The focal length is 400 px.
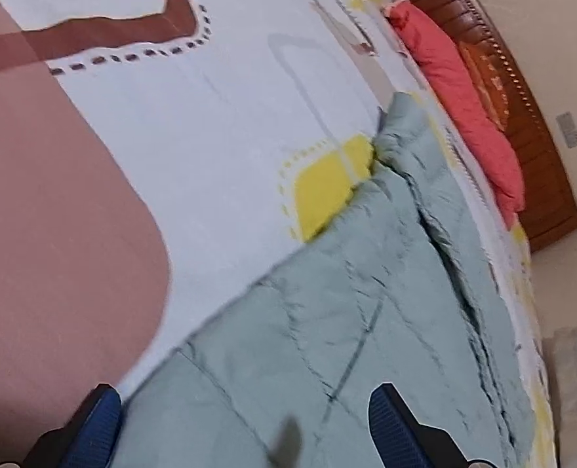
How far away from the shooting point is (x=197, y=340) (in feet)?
0.43

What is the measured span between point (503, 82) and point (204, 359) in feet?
6.41

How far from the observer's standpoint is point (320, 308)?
0.18 m

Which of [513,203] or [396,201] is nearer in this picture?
[396,201]

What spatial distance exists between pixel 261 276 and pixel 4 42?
147mm

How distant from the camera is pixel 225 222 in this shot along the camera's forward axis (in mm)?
171

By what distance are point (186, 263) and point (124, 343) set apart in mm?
41

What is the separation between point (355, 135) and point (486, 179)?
3.858 ft

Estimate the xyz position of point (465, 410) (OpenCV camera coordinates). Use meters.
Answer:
(0.144, 0.133, 0.275)

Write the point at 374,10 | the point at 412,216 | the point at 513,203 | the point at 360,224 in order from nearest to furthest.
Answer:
the point at 360,224, the point at 412,216, the point at 374,10, the point at 513,203

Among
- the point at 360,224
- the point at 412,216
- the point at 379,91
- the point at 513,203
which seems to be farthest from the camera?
the point at 513,203

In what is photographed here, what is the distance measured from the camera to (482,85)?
1.32m

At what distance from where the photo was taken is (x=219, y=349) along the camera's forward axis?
131 millimetres

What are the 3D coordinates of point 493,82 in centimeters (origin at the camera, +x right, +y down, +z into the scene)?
(78.4, -59.8, 132.8)

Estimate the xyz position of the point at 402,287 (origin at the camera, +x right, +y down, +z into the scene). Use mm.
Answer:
(73, 32, 248)

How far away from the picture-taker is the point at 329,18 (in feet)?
1.71

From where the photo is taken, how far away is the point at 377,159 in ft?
1.13

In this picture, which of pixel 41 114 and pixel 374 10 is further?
pixel 374 10

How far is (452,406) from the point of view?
254 millimetres

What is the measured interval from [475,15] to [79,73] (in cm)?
192.8

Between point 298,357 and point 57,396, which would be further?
point 298,357

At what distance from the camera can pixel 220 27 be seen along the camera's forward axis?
0.24 metres
